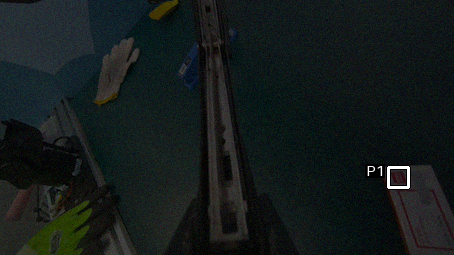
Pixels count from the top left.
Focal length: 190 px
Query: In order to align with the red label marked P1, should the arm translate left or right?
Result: Easy: right.
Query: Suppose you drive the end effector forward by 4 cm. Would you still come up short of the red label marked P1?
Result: yes
